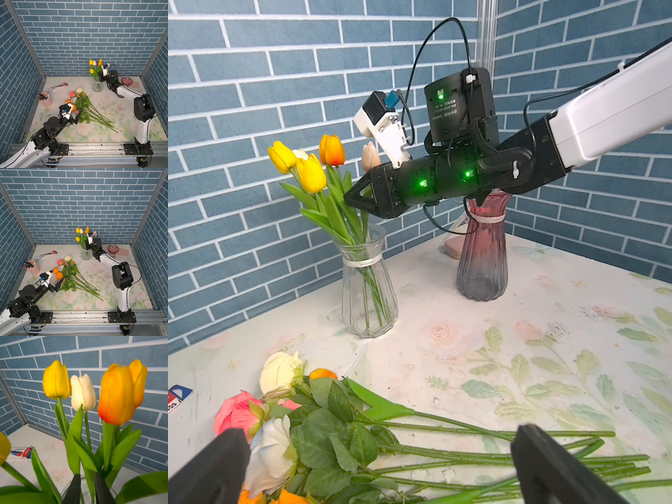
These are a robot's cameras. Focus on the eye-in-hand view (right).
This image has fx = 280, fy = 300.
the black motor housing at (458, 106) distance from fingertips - 32.2 cm.
